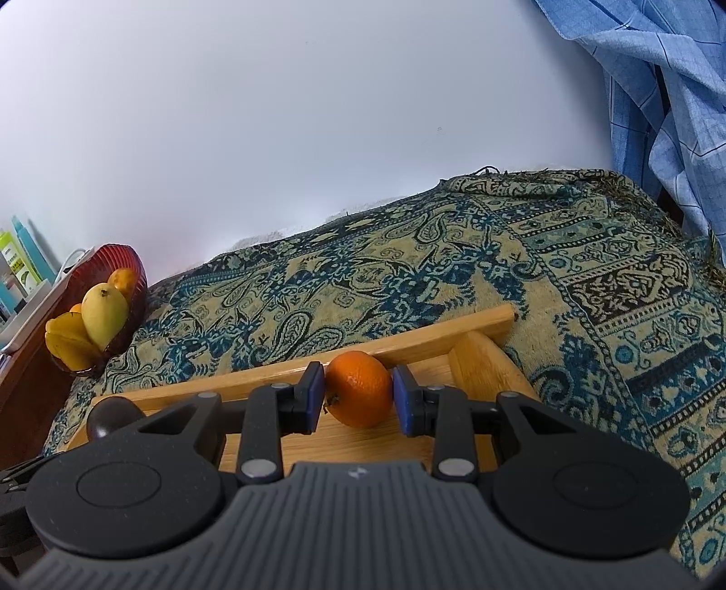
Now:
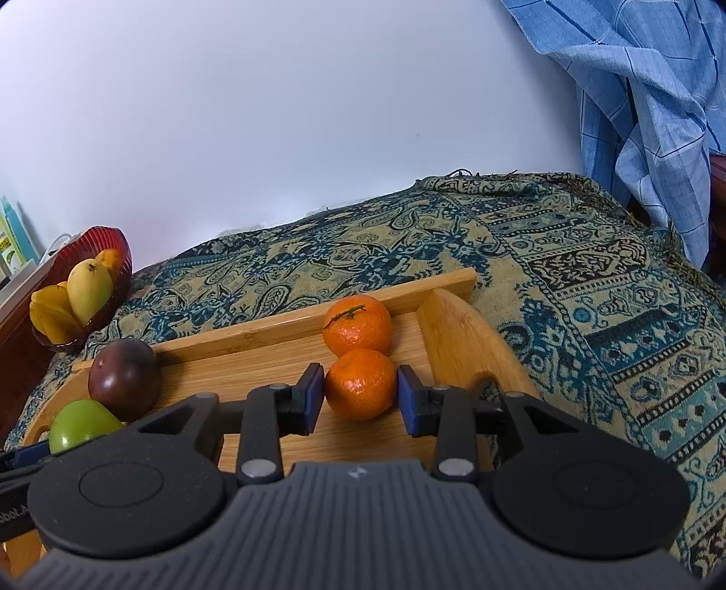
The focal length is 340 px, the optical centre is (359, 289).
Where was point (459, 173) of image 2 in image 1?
[486, 170]
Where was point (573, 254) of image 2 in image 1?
[613, 275]
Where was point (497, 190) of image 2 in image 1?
[528, 193]
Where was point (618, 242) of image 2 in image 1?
[660, 257]
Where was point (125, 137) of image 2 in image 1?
[131, 149]
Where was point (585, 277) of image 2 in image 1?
[627, 306]
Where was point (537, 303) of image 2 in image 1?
[577, 340]
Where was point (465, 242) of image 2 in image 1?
[498, 260]
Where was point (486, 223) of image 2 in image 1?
[519, 234]
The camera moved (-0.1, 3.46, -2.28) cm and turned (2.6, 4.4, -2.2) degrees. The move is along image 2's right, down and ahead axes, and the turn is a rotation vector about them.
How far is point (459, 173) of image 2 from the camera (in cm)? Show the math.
Match in image 1: (486, 170)
Lens distortion: too large to triangulate
Depth by eye ≈ 45.0 cm
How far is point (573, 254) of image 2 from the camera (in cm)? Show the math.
Match in image 1: (613, 275)
Lens distortion: too large to triangulate
Depth by eye ≈ 23.8 cm
